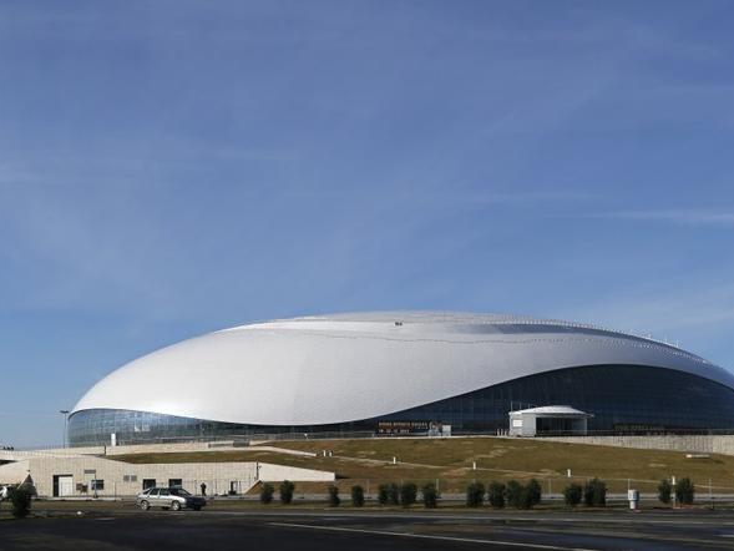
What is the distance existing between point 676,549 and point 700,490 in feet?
141

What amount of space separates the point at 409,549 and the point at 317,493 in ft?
146

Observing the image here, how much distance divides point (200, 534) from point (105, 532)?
4.20 meters

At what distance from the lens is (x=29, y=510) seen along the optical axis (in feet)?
171

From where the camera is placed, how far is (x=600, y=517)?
42708mm

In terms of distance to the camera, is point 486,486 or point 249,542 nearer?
point 249,542

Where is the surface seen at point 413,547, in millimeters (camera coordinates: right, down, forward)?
(1227, 7236, 29115)

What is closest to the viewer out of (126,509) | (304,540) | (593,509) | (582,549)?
(582,549)

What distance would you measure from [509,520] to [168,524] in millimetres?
13135

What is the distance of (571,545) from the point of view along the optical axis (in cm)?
2867

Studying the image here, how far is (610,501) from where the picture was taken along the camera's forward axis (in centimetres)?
5762

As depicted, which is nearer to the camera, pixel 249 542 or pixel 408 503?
pixel 249 542

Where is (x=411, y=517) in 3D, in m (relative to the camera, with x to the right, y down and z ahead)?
(1.82, 9.82, 44.40)

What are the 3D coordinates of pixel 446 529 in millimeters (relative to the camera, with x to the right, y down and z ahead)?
(2656, 8441, 36429)

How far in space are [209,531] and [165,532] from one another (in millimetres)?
1518

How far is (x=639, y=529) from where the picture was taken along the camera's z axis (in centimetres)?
3531

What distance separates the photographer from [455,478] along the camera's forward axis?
76518mm

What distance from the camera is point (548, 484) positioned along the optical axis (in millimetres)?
66840

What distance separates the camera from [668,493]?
52247 millimetres

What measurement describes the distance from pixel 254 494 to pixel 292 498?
15151 millimetres

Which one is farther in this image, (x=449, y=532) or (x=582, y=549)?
(x=449, y=532)

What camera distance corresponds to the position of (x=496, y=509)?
5166 cm

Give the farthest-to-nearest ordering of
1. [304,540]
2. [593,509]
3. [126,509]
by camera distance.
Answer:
[126,509]
[593,509]
[304,540]
